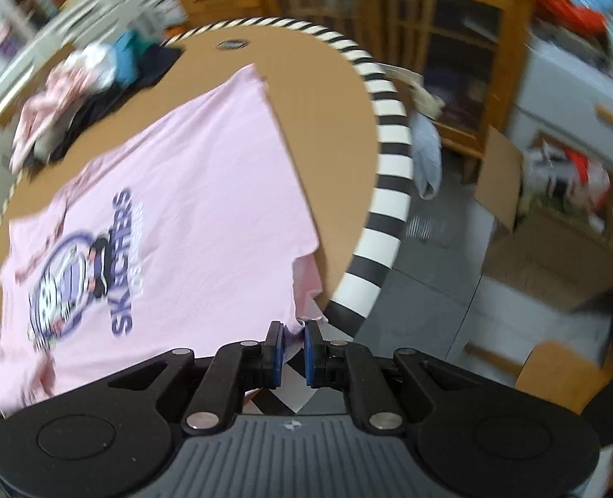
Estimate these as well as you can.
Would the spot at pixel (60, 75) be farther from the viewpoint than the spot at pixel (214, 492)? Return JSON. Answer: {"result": true}
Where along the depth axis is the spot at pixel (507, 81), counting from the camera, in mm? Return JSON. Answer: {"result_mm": 588}
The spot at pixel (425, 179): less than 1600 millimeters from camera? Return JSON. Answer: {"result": true}
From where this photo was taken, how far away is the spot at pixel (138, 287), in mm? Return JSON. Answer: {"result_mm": 250}
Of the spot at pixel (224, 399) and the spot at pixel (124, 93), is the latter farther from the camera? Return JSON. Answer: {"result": true}
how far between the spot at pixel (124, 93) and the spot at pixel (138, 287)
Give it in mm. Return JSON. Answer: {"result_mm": 448}
